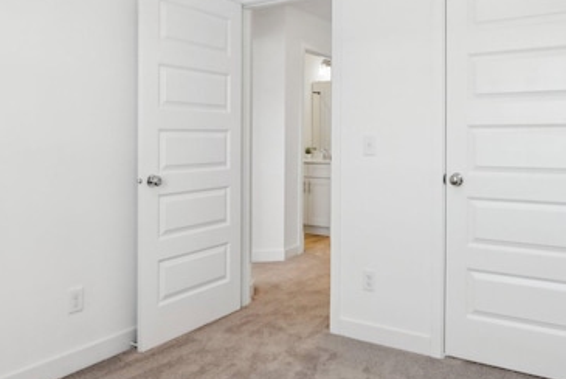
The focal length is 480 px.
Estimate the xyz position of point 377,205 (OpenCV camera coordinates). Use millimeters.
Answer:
(559, 91, 2762)

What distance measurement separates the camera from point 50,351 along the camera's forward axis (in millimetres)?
2658

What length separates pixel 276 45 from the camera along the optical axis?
4.72 meters

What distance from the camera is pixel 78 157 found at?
2677mm

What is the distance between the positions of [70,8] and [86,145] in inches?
28.0

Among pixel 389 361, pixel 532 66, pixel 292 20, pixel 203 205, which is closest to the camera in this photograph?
pixel 532 66

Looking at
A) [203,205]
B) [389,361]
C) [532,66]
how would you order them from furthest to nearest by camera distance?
[203,205]
[389,361]
[532,66]

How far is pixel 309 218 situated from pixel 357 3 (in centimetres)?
375

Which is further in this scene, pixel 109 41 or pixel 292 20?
pixel 292 20

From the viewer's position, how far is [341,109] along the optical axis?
2843 millimetres

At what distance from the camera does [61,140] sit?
2598mm

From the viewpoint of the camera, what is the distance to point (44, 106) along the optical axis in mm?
2516

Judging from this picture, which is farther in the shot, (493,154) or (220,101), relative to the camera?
(220,101)

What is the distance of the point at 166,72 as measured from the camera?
2.87 metres

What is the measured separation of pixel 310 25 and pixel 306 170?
1.83 m

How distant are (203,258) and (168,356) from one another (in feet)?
1.99

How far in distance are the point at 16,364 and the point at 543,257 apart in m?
2.55

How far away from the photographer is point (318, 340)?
2.91m

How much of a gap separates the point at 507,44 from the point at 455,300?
137 centimetres

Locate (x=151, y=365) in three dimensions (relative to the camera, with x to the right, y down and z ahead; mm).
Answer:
(-659, 897, 2738)

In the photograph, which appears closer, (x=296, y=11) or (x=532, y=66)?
(x=532, y=66)

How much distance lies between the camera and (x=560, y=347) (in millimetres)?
2212

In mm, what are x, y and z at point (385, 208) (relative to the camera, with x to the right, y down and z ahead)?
(599, 109, 2732)
